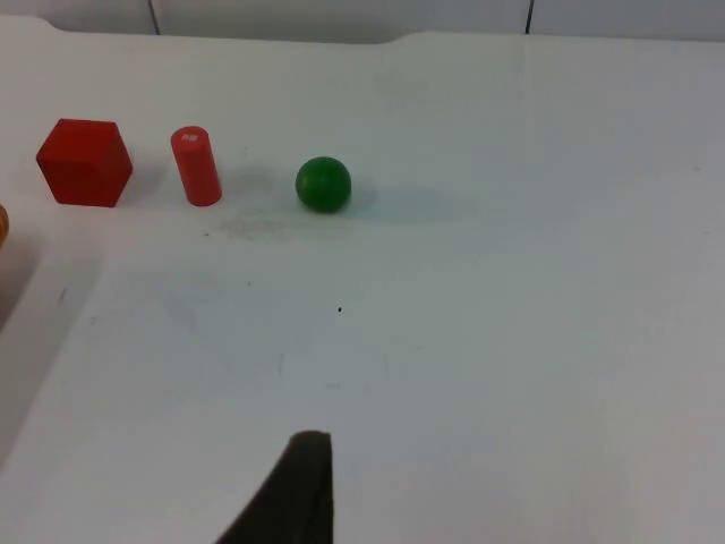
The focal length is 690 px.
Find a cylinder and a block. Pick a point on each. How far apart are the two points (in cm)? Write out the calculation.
Cylinder: at (189, 141), depth ~ 52.5 cm
Block: at (84, 161), depth ~ 52.9 cm
Difference in the image plane ~ 8.2 cm
Depth difference = 52.9 - 52.5 = 0.4 cm
Straight-line distance = sqrt(difference in the image plane**2 + depth difference**2) = sqrt(8.2**2 + 0.4**2) = 8.2 cm
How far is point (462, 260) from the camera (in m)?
0.52
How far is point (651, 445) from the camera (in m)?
0.42
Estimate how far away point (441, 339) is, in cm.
47.5
